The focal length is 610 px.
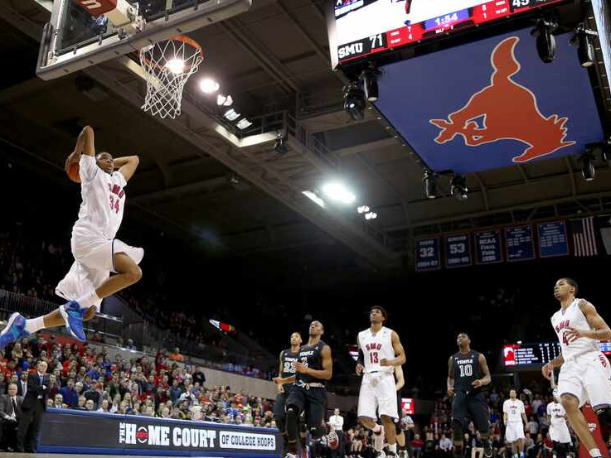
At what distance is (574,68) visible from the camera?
1056 cm

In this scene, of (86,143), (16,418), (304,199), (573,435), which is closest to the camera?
(86,143)

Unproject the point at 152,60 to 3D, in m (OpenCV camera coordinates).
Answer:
(-2.77, -3.04, 11.04)

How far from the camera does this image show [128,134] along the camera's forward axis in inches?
808

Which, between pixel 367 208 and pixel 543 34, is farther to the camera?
pixel 367 208

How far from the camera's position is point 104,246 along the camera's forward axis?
5287 millimetres

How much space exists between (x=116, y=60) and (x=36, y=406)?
800 cm

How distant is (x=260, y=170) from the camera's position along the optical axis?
1996 centimetres

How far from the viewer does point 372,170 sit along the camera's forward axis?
22030mm

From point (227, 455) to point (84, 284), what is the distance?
5535mm

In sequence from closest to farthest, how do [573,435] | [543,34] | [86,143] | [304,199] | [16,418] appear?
[86,143] < [543,34] < [16,418] < [573,435] < [304,199]

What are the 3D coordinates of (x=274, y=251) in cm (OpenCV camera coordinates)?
(-161, 118, 3201)

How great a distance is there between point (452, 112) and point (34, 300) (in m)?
13.1

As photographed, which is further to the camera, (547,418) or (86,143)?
(547,418)

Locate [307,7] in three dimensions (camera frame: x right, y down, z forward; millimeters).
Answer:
(59, -5227, 14321)

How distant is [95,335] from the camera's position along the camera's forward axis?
1873cm

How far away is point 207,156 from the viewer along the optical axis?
2185 cm

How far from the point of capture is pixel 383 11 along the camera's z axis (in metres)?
9.44

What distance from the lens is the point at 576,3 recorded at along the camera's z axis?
9.16 m

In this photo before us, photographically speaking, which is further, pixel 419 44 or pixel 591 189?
pixel 591 189

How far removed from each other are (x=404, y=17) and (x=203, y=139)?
9.27 metres

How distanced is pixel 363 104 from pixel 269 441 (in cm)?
654

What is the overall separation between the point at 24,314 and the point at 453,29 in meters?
14.3
